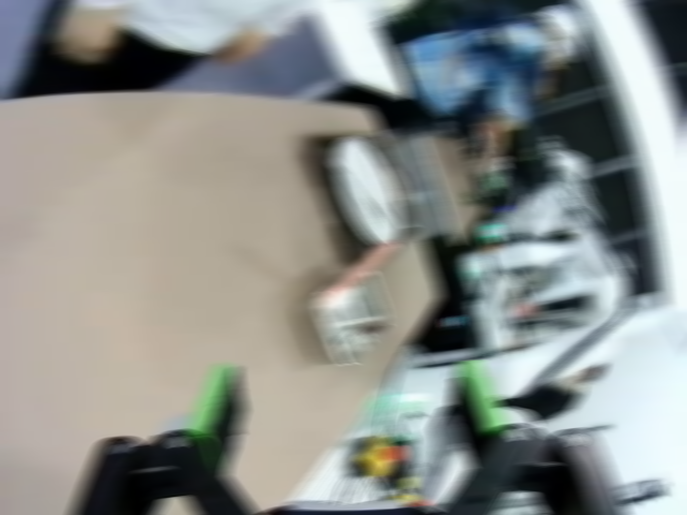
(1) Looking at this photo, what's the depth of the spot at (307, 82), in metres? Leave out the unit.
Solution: 2.470
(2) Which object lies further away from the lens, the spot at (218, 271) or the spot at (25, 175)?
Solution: spot at (218, 271)
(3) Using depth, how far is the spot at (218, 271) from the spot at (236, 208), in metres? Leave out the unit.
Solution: 0.105
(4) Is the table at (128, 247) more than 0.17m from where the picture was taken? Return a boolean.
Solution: true
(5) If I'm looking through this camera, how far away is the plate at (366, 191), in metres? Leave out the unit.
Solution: 0.871
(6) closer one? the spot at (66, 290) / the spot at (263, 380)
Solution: spot at (66, 290)
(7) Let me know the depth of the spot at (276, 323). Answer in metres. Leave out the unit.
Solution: 0.548
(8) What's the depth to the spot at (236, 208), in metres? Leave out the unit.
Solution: 0.539
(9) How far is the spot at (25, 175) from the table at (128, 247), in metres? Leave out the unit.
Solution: 0.141
